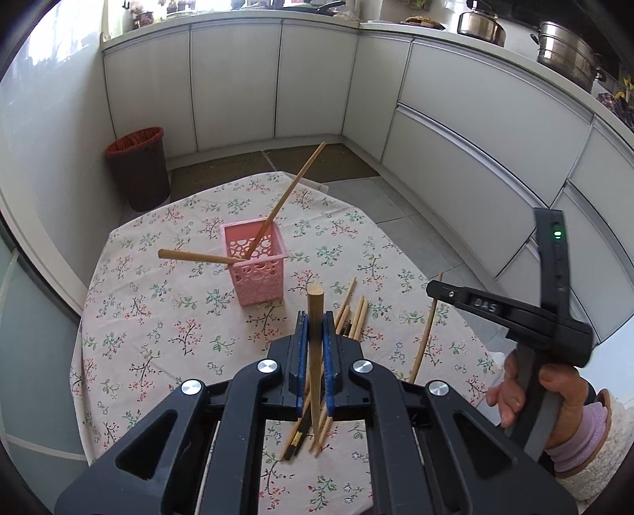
How far back from the lens is the spot at <166, 237>? -> 0.411 meters.
Compute the norm of the vector from the spot at <375, 203> to the spot at <161, 313>. -> 0.915 meters.
Of the spot at <375, 103> and the spot at <216, 355>, which has the smaller depth? -> The spot at <216, 355>.
Check if the spot at <161, 313> is closer to camera than the spot at <316, 85>. Return a boolean. -> True
Does the spot at <172, 366> or the spot at <375, 203> sit farther from the camera? -> The spot at <375, 203>.
